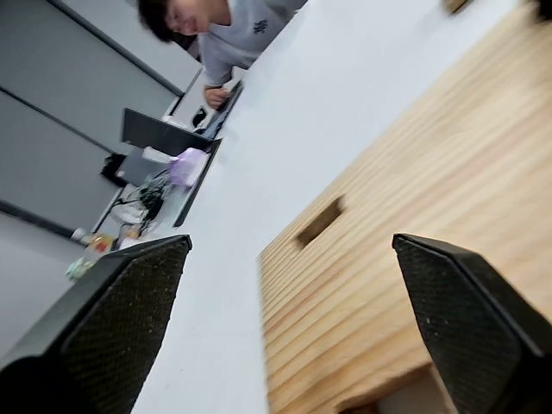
### Compare the depth of point (373, 278) and point (472, 400); which is closer to the camera?
point (472, 400)

### Depth reading at point (505, 142) in mm?
Maybe 110 millimetres.

### Depth of point (541, 267) from the viewer in mm?
I'd estimate 82 millimetres.

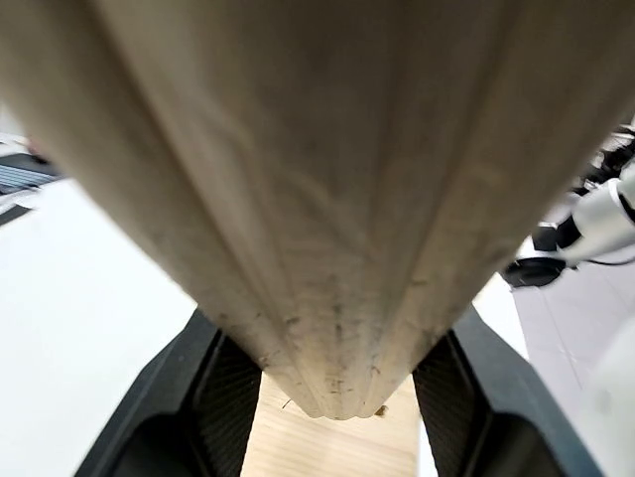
### Compare the depth of point (599, 87) and point (528, 259); which is closer to the camera?
point (599, 87)

### Depth reading at point (505, 348) in mm?
Maybe 61 millimetres.

### Depth of point (301, 458) from the viewer in mm?
I'd estimate 258 millimetres.

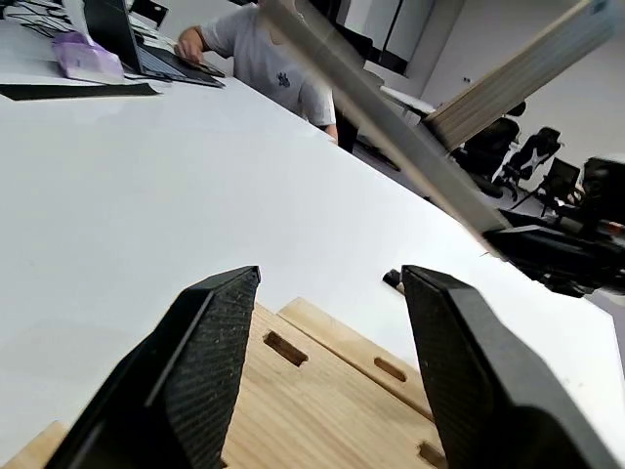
### Compare the depth of point (182, 353) and point (249, 272); which is closer to the camera?
point (182, 353)

### Depth reading at point (227, 415) in mm?
Maybe 76 millimetres.

### Depth of point (434, 391) from the viewer in mm?
I'd estimate 75 millimetres.

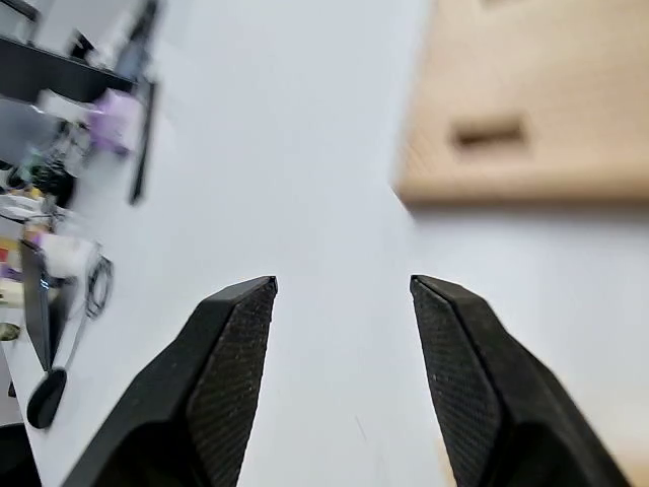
### Compare the depth of point (368, 427) and point (528, 161); which is closer to the camera?
point (528, 161)

### Depth reading at point (362, 424) in mm?
Maybe 183 millimetres.

### Depth of point (235, 425) from the viewer in mm?
I'd estimate 69 millimetres.

